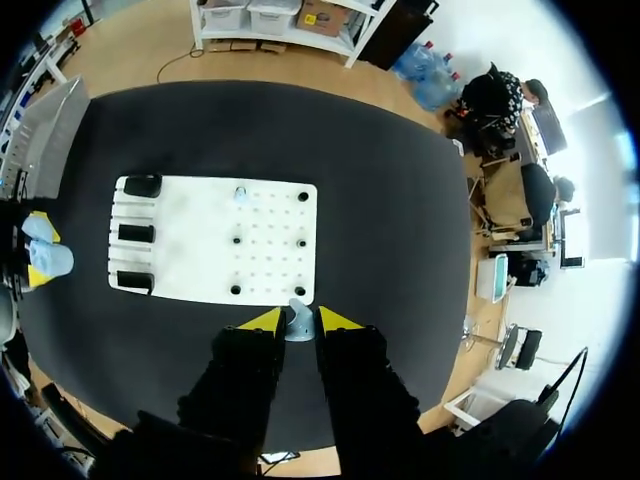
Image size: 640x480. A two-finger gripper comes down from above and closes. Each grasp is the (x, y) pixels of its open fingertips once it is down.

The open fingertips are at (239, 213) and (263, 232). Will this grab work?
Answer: No

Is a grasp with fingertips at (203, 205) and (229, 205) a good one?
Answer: No

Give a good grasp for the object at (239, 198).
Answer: [[228, 198], [255, 198]]

